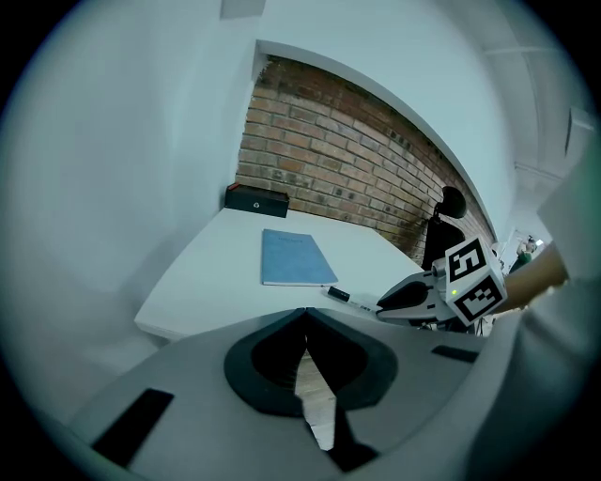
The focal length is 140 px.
1. Camera-to-point column 313, row 147 range? Measure in inches. Roughly is fine.
23
2. At what distance from the camera does point column 304, row 234 appear? Measure in inches. Roughly is fine.
18
3. Does point column 417, row 132 lie farther from the camera than point column 193, row 261? (Y/N)
Y
4. Which of these two is further from the camera: point column 311, row 298, point column 411, row 244?
point column 411, row 244
5. Now find how far point column 198, row 175 is from point column 417, row 132. Measure in inches. Roughly is fine.
45
6. Looking at this photo, what's the depth of point column 198, row 175? Measure in inches. Roughly is fine.
12
